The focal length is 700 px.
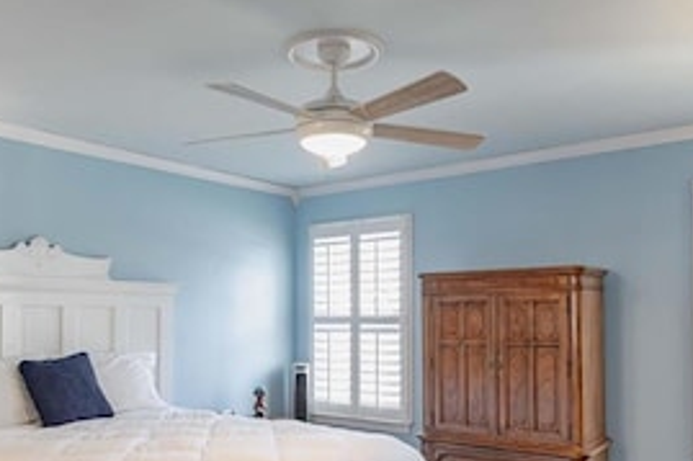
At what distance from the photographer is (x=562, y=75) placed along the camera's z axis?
349cm

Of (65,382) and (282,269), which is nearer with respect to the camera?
(65,382)

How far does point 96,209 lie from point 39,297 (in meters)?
0.75

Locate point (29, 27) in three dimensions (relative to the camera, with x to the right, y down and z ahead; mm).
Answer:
(-1251, -780, 2843)

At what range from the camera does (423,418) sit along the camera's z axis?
467 cm

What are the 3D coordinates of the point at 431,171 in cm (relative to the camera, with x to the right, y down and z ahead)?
(62, -40, 534)

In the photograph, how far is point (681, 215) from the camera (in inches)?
171

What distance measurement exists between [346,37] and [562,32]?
0.87 meters

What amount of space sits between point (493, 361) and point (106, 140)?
9.23ft

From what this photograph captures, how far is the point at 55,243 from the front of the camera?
4.31 m

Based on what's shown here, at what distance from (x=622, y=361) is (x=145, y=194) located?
3345 mm

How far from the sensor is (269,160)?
5083 millimetres

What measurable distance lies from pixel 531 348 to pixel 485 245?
1.01 m

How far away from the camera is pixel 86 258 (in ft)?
14.5

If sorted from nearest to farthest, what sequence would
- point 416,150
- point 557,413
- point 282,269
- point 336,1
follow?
point 336,1
point 557,413
point 416,150
point 282,269

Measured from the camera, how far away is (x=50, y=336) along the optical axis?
4.12m

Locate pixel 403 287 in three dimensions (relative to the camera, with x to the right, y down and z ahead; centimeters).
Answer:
(43, 46, 541)

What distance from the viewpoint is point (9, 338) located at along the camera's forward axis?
154 inches

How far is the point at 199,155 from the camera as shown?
4945 millimetres

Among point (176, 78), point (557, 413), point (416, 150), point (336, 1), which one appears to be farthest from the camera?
point (416, 150)

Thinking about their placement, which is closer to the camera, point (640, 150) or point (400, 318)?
point (640, 150)

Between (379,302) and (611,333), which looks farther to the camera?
(379,302)

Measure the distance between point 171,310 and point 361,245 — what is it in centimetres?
165
